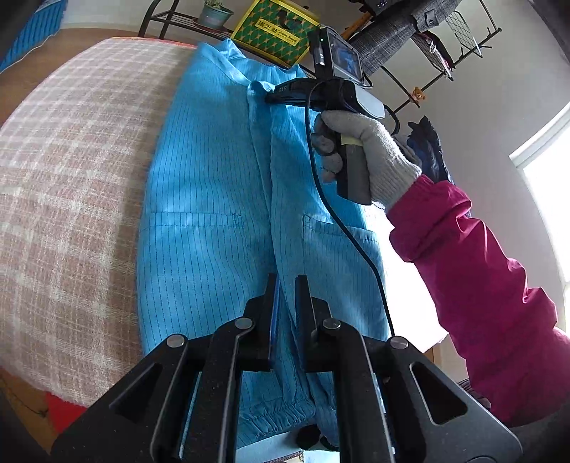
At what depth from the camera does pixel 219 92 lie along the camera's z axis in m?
0.290

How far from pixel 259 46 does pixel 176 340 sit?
3.582 feet

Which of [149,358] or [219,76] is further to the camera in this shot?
[219,76]

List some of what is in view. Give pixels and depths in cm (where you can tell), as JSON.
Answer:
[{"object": "large blue pinstriped coat", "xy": [213, 199], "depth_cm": 20.2}, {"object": "pink plaid table", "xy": [64, 185]}]

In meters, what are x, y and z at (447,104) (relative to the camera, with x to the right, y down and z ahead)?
(1.193, -0.889, 1.095)

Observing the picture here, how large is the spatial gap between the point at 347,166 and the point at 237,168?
124 mm

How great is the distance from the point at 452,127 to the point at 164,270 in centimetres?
170.9

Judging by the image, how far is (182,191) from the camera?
18.5 cm

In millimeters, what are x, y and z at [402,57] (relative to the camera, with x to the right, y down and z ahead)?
(786, -1139, 998)

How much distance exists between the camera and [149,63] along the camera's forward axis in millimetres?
270

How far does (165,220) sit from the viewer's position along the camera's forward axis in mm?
161

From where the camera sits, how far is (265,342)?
7.0 centimetres

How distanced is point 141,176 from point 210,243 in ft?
0.364

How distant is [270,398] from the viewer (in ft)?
0.451

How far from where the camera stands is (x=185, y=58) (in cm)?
33.1

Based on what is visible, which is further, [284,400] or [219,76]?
[219,76]

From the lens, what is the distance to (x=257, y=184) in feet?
0.801

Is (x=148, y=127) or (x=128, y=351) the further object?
(x=148, y=127)
